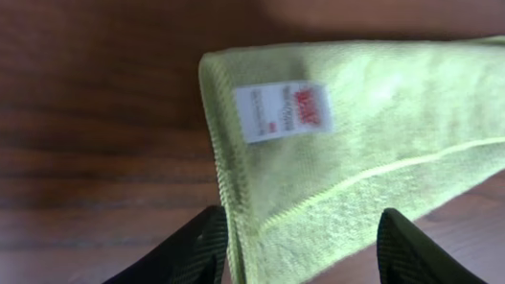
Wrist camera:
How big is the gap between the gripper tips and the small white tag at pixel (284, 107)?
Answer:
Approximately 4.8 cm
